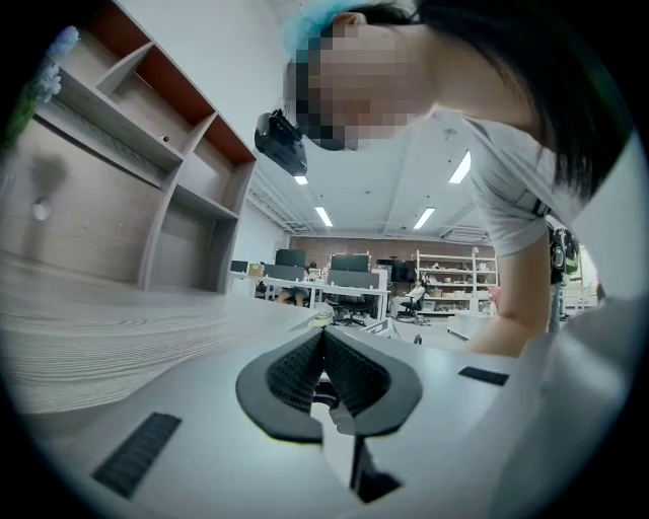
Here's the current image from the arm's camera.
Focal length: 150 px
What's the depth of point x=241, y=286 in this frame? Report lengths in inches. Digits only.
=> 151.1
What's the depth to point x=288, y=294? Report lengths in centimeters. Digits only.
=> 290.3
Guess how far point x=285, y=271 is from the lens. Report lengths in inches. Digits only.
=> 107.8
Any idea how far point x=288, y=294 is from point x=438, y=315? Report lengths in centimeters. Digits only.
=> 441.0
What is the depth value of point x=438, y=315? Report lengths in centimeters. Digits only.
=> 383.3
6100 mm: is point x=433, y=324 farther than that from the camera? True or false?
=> False
